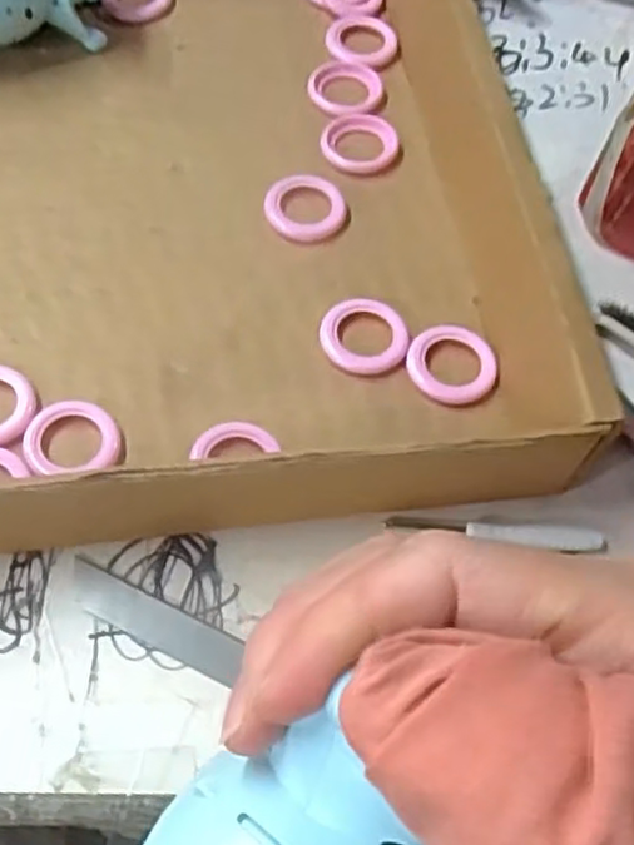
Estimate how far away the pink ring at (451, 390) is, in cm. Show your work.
Opposite edges: (405, 365), (498, 365)
Actual size across the view: about 3.9 cm
Size in the image = 498 - 405 = 93 px
Focal length: about 870 px
Depth = focal length * actual size / size in the image = 870 * 3.9 / 93 = 36.5 cm
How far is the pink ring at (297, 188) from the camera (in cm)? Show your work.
Opposite edges: (263, 209), (348, 209)
Actual size across the view: about 3.9 cm
Size in the image = 348 - 263 = 85 px
Depth = focal length * actual size / size in the image = 870 * 3.9 / 85 = 39.9 cm
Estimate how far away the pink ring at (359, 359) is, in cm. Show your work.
Opposite edges: (318, 337), (409, 338)
Actual size across the view: about 3.9 cm
Size in the image = sqrt((409 - 318)^2 + (338 - 337)^2) = 91 px
Depth = focal length * actual size / size in the image = 870 * 3.9 / 91 = 37.3 cm
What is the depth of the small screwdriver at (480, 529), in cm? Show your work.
Opposite edges: (385, 526), (607, 541)
Actual size across the view: about 8.8 cm
Size in the image = sqrt((607 - 385)^2 + (541 - 526)^2) = 223 px
Depth = focal length * actual size / size in the image = 870 * 8.8 / 223 = 34.3 cm
